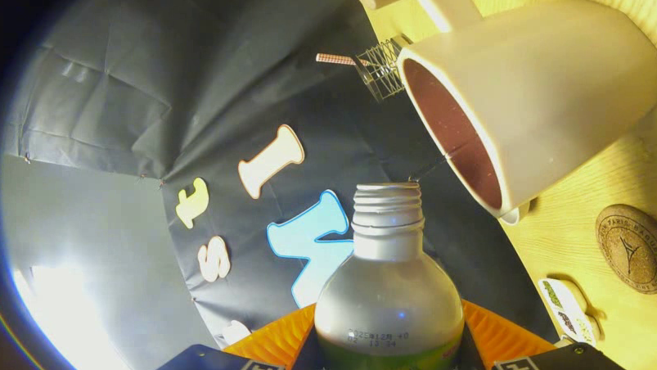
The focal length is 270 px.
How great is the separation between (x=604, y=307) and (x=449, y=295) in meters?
0.25

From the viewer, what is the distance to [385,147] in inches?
26.41

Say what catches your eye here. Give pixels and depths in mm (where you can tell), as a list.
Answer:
- round cork coaster (636, 250)
- bottle (389, 331): 78 mm
- cup (539, 101): 48 mm

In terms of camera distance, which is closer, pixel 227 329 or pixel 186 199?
pixel 227 329

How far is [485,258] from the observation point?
0.50 meters

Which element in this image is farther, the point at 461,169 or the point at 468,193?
the point at 468,193

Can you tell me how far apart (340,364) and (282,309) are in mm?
771

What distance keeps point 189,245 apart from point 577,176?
1.28 m

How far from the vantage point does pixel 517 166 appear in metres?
0.05

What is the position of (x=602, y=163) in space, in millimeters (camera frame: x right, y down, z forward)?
(165, -18, 99)

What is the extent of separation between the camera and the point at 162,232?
1.27 meters

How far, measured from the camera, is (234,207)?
3.040 ft

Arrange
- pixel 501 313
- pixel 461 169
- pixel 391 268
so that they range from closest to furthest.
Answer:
pixel 391 268
pixel 461 169
pixel 501 313

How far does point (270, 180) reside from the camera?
85.2 centimetres

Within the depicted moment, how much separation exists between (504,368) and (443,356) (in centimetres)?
3.2

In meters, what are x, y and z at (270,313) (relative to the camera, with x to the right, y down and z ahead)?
(-0.215, 0.473, 0.776)

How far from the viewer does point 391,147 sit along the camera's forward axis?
66.3 centimetres

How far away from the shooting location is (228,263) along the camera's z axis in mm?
907
